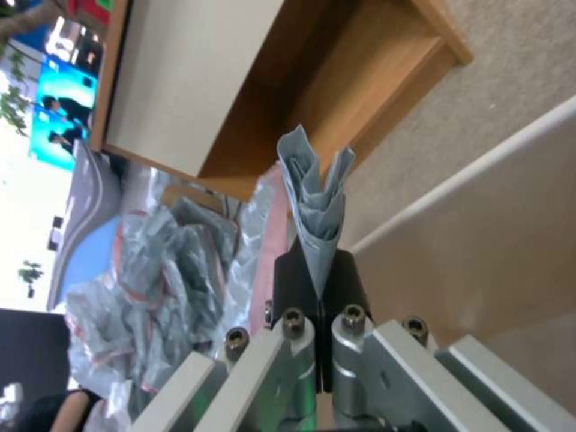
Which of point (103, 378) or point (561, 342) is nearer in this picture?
point (561, 342)

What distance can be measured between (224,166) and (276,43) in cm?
29.0

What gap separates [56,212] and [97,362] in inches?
174.37

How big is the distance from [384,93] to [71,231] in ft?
16.006

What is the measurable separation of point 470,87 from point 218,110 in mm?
379

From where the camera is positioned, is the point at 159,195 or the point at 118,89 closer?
the point at 118,89

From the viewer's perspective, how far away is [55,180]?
4342 millimetres

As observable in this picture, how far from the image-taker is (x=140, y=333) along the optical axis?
886 millimetres

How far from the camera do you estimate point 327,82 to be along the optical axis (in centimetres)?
60.8

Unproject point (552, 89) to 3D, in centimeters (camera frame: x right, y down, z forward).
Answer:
(32.1, -11.6, 35.4)

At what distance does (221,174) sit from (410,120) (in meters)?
0.349

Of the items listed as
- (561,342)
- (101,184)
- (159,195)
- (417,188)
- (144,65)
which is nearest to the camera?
(561,342)

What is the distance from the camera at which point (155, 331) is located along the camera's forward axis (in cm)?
87.4

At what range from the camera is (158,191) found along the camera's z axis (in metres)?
1.136

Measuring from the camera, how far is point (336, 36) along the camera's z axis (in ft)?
2.006

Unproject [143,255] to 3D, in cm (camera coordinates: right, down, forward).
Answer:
(-45.5, 9.1, 91.1)

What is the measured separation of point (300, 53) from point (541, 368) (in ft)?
2.081

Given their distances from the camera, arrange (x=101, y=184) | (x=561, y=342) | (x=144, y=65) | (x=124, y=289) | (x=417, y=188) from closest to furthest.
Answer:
(x=561, y=342)
(x=144, y=65)
(x=417, y=188)
(x=124, y=289)
(x=101, y=184)

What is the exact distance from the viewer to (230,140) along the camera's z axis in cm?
61.2

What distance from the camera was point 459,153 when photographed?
42.9 cm

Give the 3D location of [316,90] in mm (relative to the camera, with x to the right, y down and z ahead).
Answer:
(60, -204, 636)

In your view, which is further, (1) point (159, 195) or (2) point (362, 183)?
(1) point (159, 195)

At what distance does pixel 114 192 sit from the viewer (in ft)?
15.109
